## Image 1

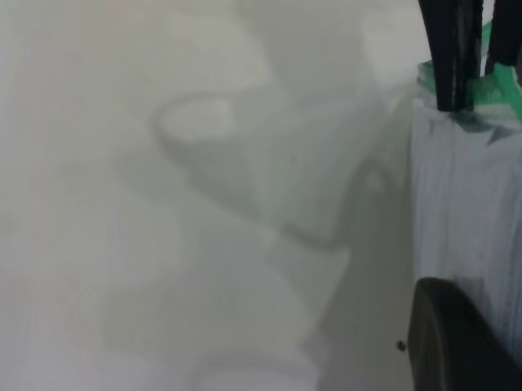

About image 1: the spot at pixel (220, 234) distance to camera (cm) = 25.9
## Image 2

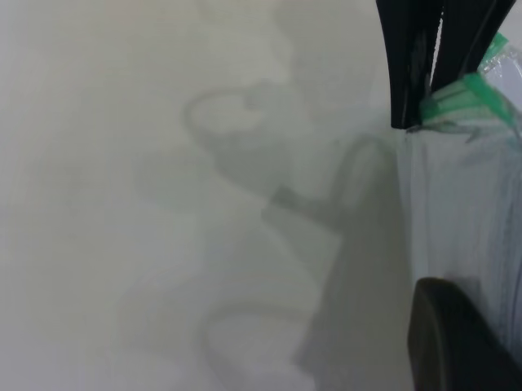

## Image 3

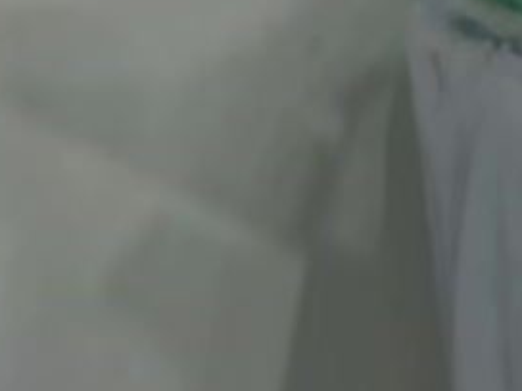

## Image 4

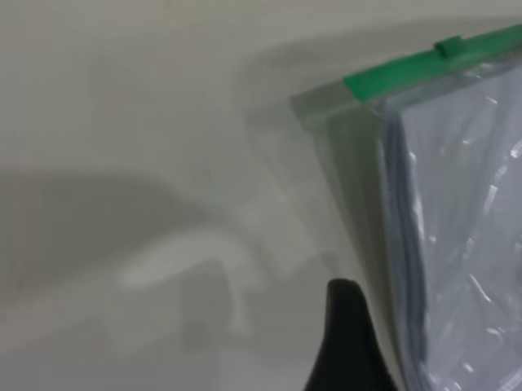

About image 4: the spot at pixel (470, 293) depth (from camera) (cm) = 22.6
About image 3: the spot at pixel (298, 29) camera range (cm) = 30.9
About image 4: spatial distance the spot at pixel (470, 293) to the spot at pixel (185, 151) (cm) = 14.1
